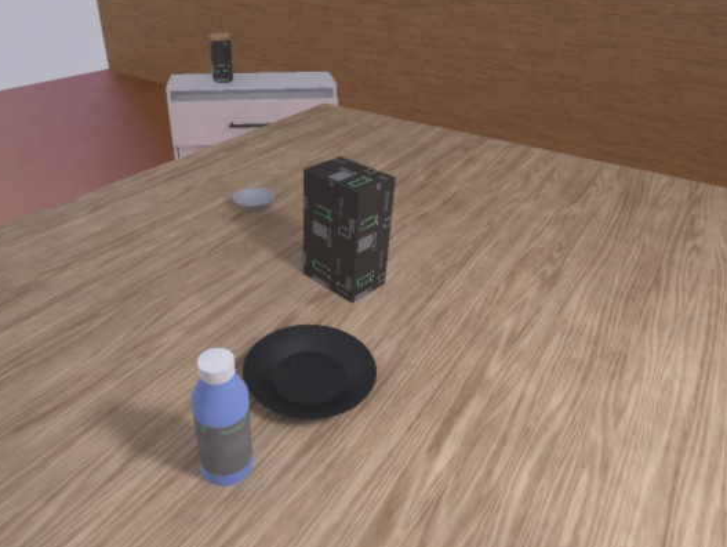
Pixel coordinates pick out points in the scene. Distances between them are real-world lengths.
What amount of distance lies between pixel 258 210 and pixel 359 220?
33.6 centimetres

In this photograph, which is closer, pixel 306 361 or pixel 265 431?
pixel 265 431

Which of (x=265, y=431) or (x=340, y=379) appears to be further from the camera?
(x=340, y=379)

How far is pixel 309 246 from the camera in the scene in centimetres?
74.7

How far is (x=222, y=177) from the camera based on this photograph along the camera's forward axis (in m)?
1.063

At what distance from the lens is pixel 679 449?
568mm

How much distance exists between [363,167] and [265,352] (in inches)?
10.83

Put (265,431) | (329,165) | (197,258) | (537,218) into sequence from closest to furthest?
1. (265,431)
2. (329,165)
3. (197,258)
4. (537,218)

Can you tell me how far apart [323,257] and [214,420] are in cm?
33.9

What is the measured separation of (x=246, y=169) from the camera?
1.105 metres

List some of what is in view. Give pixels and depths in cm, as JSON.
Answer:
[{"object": "box", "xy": [346, 227], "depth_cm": 67.8}, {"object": "bottle", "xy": [221, 419], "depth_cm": 43.6}, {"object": "bowl", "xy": [253, 198], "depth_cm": 97.5}, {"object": "plate", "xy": [309, 372], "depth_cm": 60.9}]

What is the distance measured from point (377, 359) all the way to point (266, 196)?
0.455m

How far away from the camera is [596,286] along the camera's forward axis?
0.808 meters

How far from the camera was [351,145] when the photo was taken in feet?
4.123

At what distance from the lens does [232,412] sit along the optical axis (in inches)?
17.27

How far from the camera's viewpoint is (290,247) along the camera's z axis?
84.5cm

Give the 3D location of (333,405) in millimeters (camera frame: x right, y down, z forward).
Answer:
(-33, 138, 562)

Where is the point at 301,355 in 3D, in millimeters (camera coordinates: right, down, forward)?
(-75, 98, 631)
